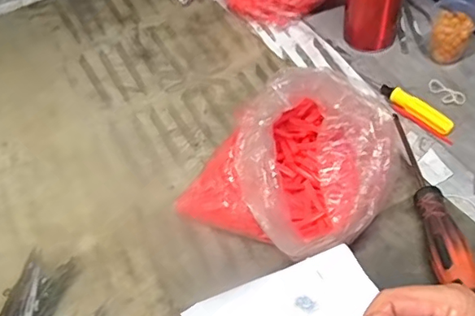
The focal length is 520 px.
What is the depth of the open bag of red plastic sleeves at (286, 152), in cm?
42.2
